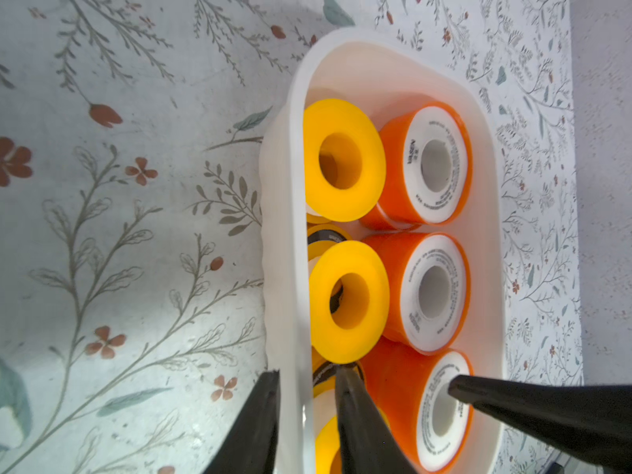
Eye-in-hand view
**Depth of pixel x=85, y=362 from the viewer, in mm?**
Somewhere near 117 millimeters.

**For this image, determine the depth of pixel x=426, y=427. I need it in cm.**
Depth: 15.1 centimeters.

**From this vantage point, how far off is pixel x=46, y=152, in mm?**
It's about 110 millimeters away.

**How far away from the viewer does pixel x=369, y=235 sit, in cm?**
The depth is 18.6 centimeters.

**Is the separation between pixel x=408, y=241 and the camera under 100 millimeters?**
No.

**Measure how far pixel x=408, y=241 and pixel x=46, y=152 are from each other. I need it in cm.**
17.9 centimeters or so.

